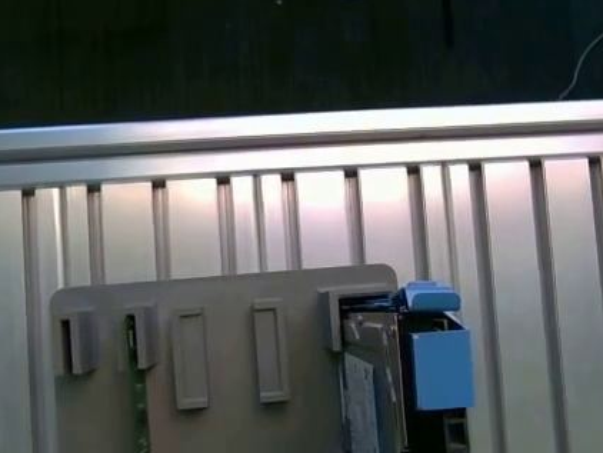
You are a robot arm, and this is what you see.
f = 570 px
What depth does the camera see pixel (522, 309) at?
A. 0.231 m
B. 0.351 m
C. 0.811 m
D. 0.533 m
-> B
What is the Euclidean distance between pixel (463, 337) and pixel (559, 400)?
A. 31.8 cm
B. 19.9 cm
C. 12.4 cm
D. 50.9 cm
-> B
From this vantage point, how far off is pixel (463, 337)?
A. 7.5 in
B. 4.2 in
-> A
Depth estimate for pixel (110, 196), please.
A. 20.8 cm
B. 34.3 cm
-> B
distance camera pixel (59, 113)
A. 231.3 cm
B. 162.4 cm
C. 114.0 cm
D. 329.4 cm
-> C
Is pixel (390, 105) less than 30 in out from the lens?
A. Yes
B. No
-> B
